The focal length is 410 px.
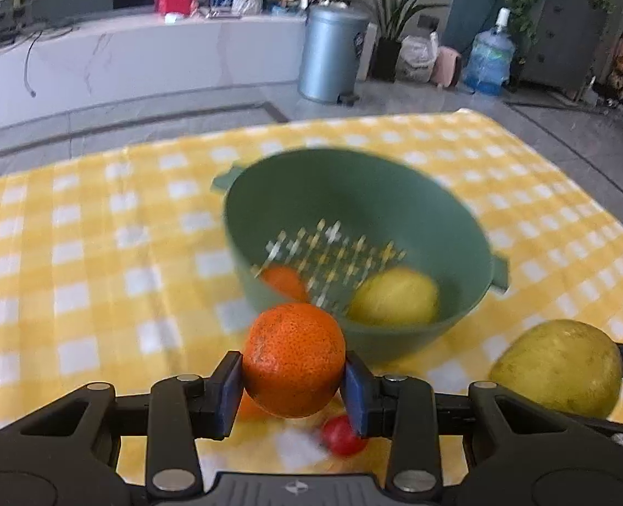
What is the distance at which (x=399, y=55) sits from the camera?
199.2 cm

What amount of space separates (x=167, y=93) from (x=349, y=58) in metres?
0.751

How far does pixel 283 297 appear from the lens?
21.9cm

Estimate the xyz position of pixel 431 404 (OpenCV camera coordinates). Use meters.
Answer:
(0.028, 0.035, 0.088)

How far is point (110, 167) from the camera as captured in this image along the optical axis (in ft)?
1.358

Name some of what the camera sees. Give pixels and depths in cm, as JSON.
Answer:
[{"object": "orange", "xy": [294, 361], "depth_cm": 12.7}, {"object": "little red fruit", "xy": [340, 436], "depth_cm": 22.6}, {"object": "green bowl", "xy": [459, 237], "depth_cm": 32.2}, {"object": "yellow checked tablecloth", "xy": [19, 281], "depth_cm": 28.2}]

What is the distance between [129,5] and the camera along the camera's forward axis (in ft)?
4.623

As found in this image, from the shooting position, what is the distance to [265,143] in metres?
0.499

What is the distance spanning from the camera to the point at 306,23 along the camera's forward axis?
154.8 cm

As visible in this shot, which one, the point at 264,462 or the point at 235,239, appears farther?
the point at 235,239

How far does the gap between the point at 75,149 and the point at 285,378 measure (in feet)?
4.386

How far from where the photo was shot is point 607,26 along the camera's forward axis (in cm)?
274.6

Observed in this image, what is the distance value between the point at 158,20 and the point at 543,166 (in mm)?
1465

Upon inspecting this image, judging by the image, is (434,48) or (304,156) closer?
(304,156)

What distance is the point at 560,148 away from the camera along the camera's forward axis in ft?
6.416

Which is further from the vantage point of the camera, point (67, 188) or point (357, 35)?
point (357, 35)

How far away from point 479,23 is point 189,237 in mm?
2741

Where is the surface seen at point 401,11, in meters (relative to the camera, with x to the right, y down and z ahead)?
(0.478, -1.253, 1.833)
